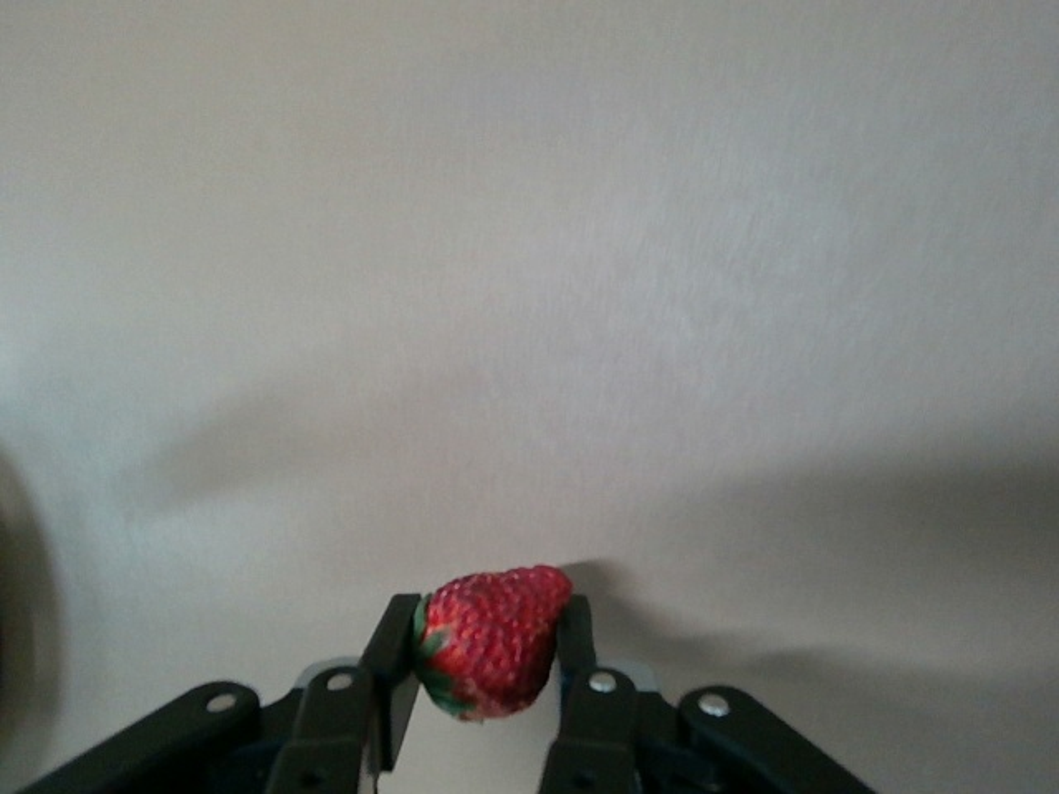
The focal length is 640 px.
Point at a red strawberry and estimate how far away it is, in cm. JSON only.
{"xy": [483, 629], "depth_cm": 13.1}
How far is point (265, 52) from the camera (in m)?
0.221
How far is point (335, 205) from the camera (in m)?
0.206
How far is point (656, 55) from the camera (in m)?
0.158
